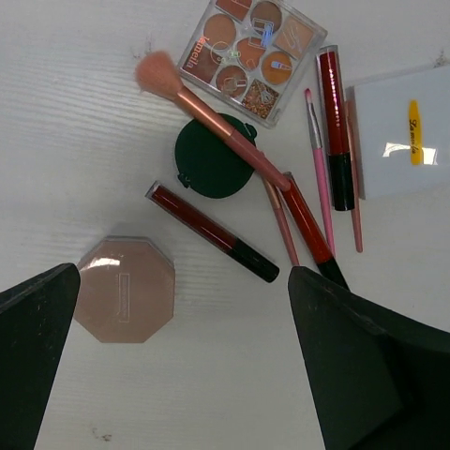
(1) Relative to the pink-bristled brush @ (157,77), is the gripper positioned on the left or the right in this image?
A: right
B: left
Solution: A
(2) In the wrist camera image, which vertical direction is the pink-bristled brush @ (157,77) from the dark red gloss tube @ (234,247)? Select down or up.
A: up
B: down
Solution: A
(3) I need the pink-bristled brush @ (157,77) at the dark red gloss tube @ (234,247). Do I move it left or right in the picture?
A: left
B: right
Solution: B
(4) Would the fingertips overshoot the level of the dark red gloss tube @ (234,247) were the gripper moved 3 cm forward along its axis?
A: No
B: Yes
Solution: A
